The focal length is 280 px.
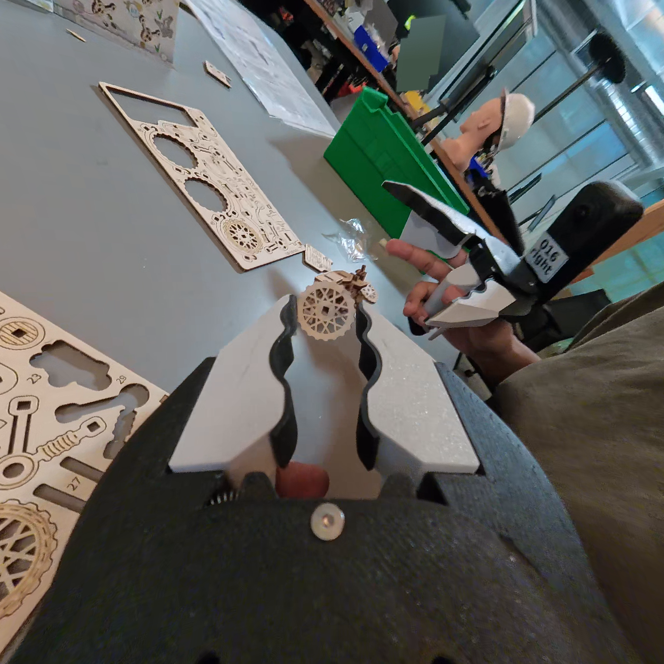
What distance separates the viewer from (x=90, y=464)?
106mm

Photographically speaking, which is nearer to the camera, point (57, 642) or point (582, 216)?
point (57, 642)

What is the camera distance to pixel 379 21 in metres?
2.74

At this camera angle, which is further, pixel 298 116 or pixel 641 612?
pixel 298 116

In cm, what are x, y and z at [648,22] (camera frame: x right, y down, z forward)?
(355.5, -346.6, 312.5)

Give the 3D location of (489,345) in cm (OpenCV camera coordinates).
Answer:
(17.2, 1.5, 30.4)

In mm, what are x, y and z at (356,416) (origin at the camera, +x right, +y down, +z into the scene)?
(20, 67, 221)

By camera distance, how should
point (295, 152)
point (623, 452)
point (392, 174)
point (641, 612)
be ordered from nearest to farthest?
point (641, 612), point (623, 452), point (295, 152), point (392, 174)

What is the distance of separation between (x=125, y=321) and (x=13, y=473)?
0.07 metres

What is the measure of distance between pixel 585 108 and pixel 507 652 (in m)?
7.81

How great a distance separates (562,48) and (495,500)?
7.63 m

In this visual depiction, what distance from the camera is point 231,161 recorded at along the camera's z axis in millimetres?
264

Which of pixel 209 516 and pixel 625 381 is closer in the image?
pixel 209 516

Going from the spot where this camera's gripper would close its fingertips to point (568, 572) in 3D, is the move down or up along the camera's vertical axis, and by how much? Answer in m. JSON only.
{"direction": "down", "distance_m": 0.055}

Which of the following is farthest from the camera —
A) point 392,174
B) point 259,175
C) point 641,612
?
point 392,174

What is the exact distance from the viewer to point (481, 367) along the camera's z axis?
13.72 inches

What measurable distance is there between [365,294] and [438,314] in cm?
14.2

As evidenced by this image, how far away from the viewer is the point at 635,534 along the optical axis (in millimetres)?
155

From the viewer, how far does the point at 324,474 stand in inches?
6.50

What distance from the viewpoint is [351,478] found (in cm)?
19.0

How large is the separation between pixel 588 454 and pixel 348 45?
106.76 inches

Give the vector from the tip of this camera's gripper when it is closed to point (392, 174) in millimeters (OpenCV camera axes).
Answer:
(92, -225, 270)

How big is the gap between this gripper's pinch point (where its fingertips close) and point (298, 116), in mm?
448

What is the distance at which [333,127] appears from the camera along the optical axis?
0.56 m

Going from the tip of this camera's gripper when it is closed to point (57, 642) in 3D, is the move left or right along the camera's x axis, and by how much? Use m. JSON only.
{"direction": "left", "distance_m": 0.040}

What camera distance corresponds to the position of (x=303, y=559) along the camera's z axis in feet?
0.15

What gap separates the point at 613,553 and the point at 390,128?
476 mm
